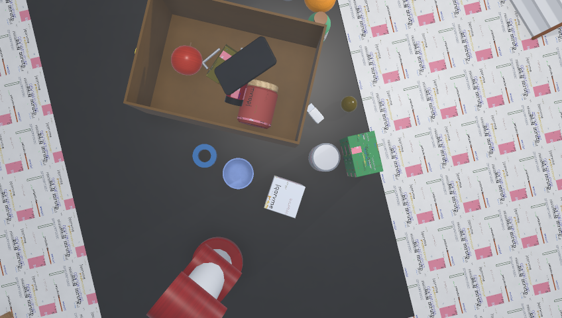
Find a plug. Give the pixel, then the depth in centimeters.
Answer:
(315, 113), 139.6 centimeters

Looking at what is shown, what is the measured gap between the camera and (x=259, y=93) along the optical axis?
1323mm

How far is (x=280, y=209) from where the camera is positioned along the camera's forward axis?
1.19m

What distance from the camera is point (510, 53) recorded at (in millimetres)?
2232

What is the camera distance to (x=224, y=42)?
55.41 inches

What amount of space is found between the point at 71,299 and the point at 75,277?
84mm

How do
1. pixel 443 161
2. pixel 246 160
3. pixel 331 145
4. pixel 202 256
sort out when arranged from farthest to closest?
pixel 443 161
pixel 246 160
pixel 331 145
pixel 202 256

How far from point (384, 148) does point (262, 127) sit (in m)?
0.96

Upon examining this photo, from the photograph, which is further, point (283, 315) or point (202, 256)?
point (283, 315)

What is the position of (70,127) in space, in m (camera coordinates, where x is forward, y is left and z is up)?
(1.402, 0.523, 0.078)

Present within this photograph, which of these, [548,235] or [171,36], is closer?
[171,36]

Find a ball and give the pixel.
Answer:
(348, 104)

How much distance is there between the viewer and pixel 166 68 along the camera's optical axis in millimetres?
1405

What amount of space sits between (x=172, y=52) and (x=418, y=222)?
4.124ft

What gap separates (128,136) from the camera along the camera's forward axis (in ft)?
4.61

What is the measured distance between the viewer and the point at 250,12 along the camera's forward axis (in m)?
1.22

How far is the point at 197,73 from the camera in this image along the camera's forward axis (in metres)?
1.41

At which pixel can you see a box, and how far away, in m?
[284,197], 1.193 m

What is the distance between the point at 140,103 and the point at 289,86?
36.5 cm

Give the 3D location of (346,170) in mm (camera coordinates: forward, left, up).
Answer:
(1394, -163, -29)

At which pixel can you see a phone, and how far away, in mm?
(245,65), 1220 mm
